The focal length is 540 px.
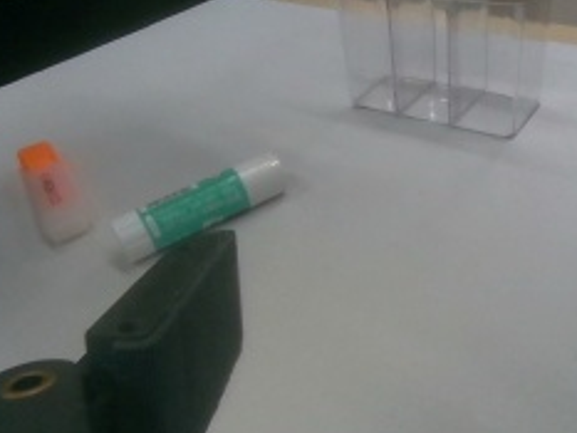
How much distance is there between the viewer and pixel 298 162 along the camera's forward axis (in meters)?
0.354

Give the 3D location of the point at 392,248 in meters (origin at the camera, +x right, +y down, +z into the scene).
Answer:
(0.054, 0.017, 0.274)

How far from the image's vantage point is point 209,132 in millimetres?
407

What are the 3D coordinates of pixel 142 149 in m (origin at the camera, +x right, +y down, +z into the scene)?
(-0.102, -0.048, 0.404)

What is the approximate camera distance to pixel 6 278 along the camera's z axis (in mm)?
316

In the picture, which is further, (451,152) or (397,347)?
(451,152)

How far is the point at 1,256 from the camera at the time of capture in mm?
331

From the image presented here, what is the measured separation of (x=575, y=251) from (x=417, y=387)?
0.361 feet

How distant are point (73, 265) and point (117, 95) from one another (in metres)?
0.221

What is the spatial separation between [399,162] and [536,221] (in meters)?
0.096

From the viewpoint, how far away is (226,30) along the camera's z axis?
0.574 meters

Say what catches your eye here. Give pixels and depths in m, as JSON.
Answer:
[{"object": "orange cap", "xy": [40, 157], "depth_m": 0.391}]

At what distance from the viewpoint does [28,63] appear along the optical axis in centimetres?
85.8

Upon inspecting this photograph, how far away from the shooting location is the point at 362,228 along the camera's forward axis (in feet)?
0.953

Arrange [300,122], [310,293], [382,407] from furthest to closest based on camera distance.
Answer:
[300,122] → [310,293] → [382,407]

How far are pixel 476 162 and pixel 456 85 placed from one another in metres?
0.052

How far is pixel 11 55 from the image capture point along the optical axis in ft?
2.757

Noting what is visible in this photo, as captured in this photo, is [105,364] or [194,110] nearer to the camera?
[105,364]
